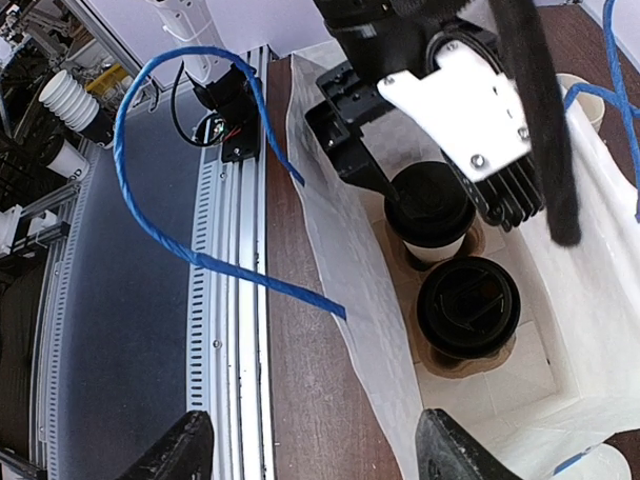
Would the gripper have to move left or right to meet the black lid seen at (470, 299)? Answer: Relative to the end effector, the black lid seen at (470, 299) falls on the right.
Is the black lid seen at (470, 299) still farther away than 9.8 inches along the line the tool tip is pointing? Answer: no
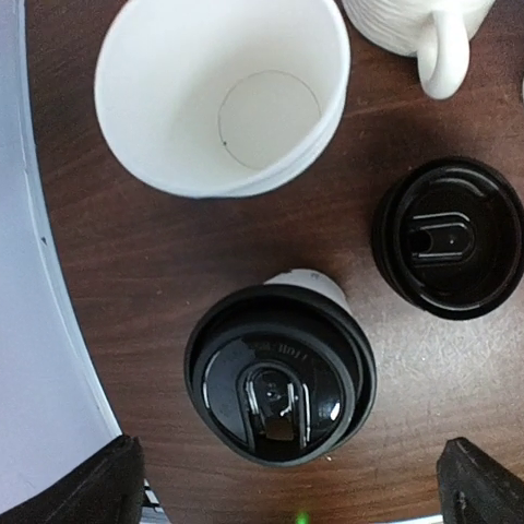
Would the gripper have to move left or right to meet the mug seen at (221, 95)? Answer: Relative to the end effector, the mug seen at (221, 95) falls on the left.
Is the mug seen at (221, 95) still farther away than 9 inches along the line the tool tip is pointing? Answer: no
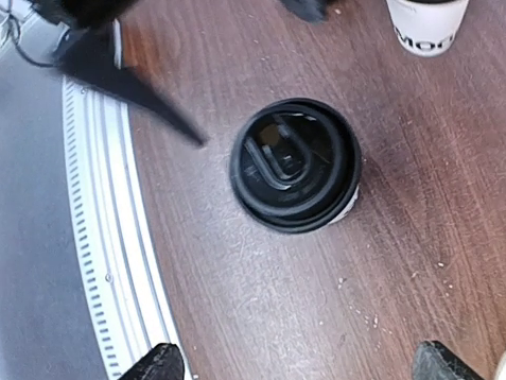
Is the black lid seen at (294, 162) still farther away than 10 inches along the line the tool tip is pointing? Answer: no
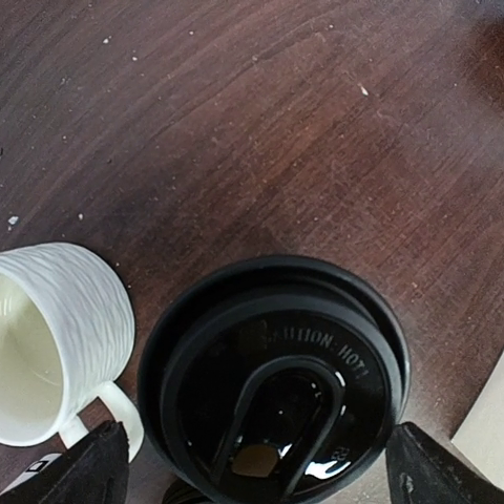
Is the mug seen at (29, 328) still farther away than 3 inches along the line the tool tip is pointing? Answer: yes
